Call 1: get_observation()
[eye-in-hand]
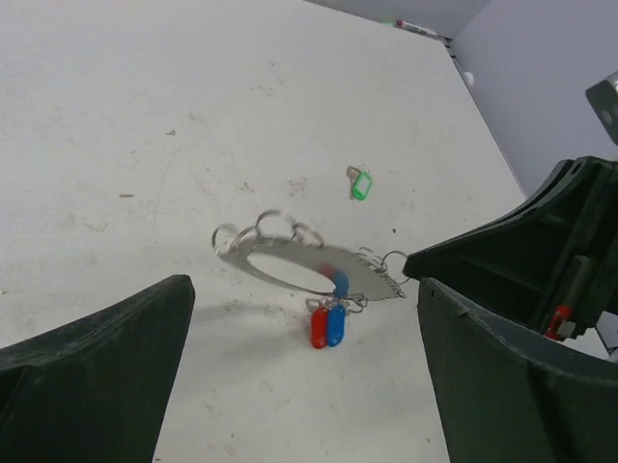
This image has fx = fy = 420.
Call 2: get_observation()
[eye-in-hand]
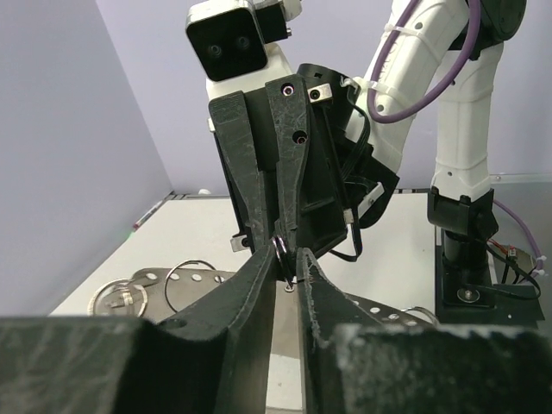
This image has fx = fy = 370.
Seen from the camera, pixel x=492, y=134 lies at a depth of 745 mm.
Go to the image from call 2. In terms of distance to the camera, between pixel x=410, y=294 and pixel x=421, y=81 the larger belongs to pixel x=410, y=294.
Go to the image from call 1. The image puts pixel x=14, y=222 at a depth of 330 mm.
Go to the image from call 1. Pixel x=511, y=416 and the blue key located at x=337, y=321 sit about 351 mm from each other.
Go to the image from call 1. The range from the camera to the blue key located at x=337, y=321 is 421 mm.
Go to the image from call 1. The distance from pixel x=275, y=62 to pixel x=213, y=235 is 297 mm.
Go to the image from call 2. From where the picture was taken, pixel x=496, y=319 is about 487 mm away.
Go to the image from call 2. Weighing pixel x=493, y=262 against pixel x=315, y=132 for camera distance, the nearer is pixel x=315, y=132.
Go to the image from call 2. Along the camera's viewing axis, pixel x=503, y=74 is 679 mm out.
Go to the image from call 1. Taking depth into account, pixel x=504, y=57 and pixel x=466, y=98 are 140 mm apart.
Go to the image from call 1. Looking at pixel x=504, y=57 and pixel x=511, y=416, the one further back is pixel x=504, y=57.
